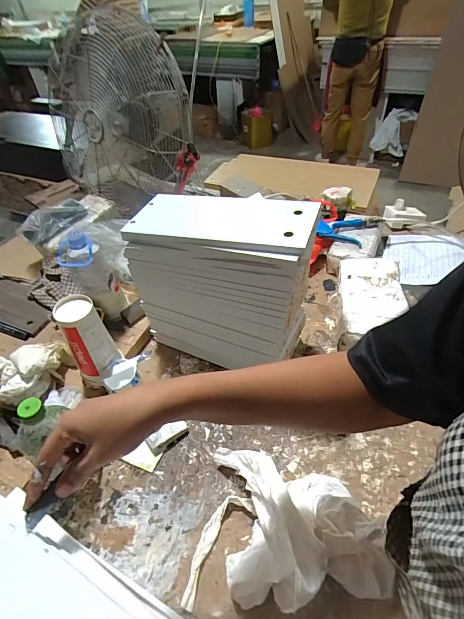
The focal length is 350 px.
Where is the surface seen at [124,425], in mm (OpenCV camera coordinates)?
(-96, 103, 313)

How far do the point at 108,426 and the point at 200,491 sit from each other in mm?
307

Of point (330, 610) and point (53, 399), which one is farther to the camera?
point (53, 399)

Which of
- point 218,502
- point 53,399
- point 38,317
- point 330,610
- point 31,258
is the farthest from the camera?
point 31,258

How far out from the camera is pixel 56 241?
0.85 meters

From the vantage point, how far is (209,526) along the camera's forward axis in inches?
19.95

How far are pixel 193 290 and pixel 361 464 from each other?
0.38 meters

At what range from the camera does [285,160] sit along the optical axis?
2162 mm

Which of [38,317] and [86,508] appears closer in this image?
[86,508]

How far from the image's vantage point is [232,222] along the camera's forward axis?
62.2 cm

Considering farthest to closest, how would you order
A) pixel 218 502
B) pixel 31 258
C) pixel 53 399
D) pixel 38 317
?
pixel 31 258, pixel 38 317, pixel 53 399, pixel 218 502

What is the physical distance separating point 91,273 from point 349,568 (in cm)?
62.0

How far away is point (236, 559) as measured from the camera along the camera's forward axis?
45.2 centimetres

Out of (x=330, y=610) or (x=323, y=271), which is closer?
(x=330, y=610)

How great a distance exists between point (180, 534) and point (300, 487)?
0.619 ft

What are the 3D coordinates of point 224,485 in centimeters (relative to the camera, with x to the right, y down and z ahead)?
(-1.1, 27.6, 55.1)

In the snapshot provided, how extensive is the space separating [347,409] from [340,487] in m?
0.18

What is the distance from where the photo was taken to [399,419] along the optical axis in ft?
1.21

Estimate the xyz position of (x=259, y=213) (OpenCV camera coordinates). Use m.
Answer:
(0.046, -0.160, 0.586)

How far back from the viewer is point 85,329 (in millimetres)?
565

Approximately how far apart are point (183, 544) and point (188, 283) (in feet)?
1.27

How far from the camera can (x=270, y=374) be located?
13.83 inches

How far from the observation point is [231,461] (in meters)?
0.54
